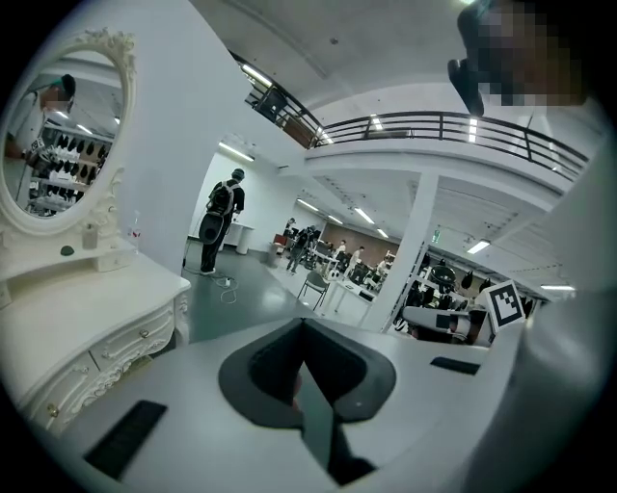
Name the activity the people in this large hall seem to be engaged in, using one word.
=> Training
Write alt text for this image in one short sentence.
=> Fisheye view of a large indoor hall with an ornate white vanity on the left and people wearing gear in the background.
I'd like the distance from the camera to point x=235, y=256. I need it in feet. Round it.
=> ~11 feet
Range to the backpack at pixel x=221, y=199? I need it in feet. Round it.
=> ~6 feet
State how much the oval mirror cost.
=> Can't tell from the photo.
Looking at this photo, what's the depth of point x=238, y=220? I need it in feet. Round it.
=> ~12 feet
